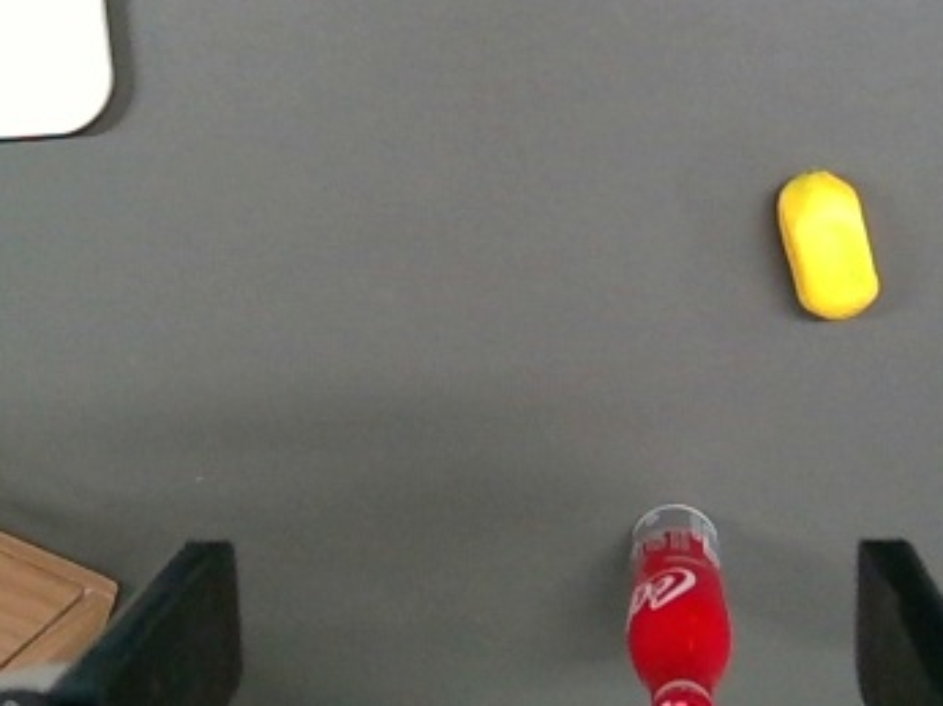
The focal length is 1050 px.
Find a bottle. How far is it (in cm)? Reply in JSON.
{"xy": [677, 622], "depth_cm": 50.4}
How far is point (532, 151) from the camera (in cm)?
60.3
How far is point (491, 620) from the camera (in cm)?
63.9
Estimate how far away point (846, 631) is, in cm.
63.4
